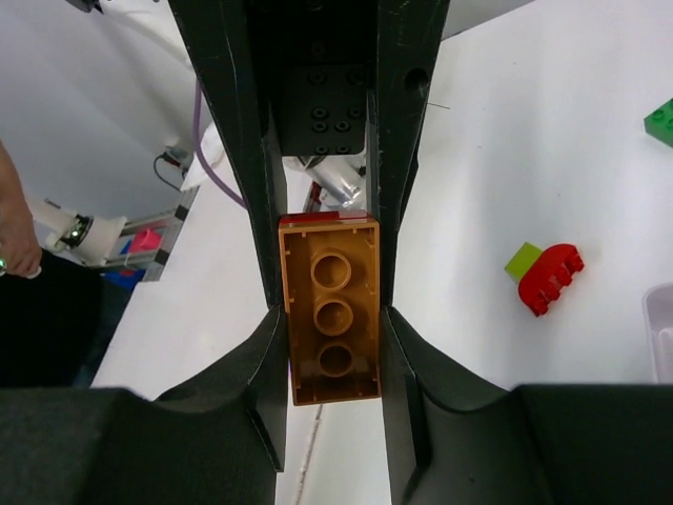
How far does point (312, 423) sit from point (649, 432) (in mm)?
460

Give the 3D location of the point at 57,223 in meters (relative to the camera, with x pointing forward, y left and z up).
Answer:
(1.000, 0.701, 0.083)

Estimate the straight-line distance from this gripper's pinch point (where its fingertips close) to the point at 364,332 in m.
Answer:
0.012

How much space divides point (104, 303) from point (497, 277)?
3.062ft

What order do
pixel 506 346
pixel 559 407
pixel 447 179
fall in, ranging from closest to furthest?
pixel 559 407
pixel 506 346
pixel 447 179

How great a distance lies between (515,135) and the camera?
46.5 cm

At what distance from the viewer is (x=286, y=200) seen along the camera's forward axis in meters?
0.176

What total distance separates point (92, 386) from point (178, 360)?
32.4cm

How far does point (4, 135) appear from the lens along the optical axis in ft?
4.505

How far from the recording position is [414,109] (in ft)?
0.430

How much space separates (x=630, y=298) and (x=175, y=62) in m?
1.125

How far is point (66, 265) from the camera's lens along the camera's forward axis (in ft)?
3.119

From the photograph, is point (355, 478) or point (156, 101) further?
point (156, 101)

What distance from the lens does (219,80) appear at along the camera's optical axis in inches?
4.92

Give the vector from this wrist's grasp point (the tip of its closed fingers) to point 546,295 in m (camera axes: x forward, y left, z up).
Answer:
(0.200, -0.174, -0.010)

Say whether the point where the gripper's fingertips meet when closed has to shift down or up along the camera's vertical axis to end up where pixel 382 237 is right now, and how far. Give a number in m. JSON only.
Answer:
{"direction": "up", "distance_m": 0.029}

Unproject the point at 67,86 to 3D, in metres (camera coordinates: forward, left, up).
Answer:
(1.181, 0.799, 0.494)

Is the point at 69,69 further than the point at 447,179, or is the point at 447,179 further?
the point at 69,69

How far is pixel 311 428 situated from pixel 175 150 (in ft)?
3.807

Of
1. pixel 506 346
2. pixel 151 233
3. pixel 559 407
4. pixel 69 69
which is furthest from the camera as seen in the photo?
pixel 69 69

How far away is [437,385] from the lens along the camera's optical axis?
0.078m

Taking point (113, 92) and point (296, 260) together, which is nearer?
point (296, 260)

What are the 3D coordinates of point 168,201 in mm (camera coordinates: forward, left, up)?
(1577, 672, 215)

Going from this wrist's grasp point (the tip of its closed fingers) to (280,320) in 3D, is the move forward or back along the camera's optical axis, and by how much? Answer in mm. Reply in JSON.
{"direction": "back", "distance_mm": 21}

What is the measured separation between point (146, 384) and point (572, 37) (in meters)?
0.806

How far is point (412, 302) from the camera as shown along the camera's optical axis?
1.476 feet

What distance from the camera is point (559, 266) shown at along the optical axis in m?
0.341
